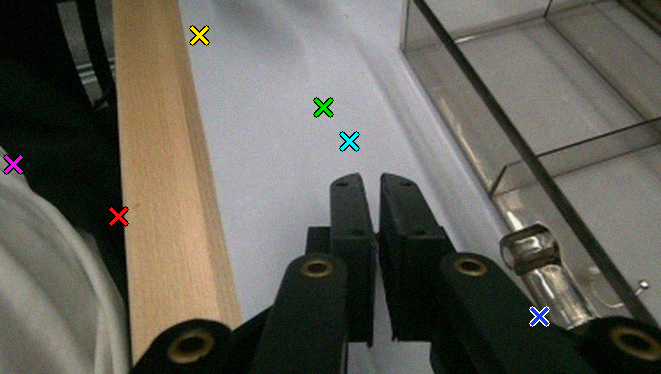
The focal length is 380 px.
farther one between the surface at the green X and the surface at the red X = The surface at the red X.
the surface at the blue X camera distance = 5.0 centimetres.
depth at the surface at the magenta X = 19.9 centimetres.
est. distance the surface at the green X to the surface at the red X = 11.9 centimetres.
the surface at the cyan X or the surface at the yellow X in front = The surface at the cyan X.
